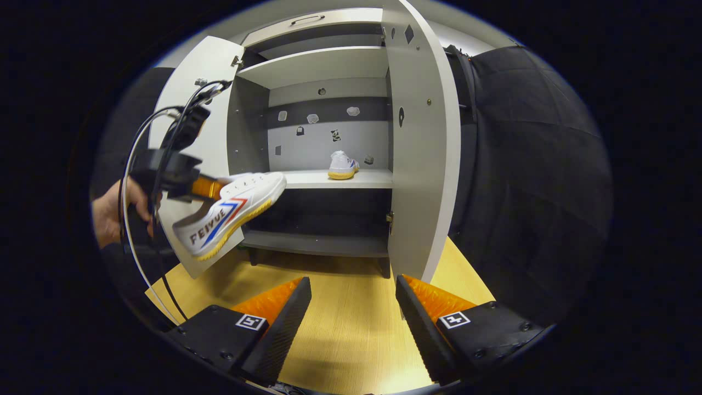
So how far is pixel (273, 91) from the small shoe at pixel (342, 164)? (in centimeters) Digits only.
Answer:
56.4
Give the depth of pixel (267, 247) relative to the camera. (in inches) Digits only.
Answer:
18.2
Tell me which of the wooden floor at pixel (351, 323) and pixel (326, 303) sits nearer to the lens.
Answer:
wooden floor at pixel (351, 323)
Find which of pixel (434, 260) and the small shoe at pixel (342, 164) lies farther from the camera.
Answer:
small shoe at pixel (342, 164)
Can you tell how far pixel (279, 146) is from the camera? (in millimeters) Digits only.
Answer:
642
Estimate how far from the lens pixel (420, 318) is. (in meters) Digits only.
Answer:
0.074
